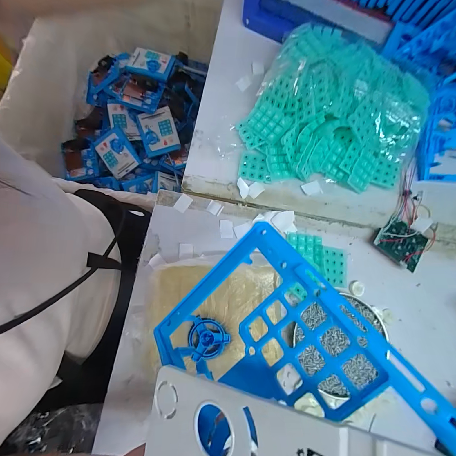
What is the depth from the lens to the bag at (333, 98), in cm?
35.1
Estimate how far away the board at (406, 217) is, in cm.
36.9
